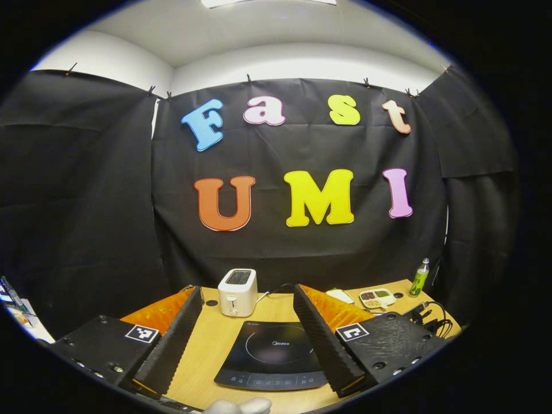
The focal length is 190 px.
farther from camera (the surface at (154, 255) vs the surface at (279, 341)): The surface at (154, 255).
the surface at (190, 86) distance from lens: 93.1 centimetres.
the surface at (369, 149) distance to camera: 84.7 centimetres.
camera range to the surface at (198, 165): 84.9 centimetres.
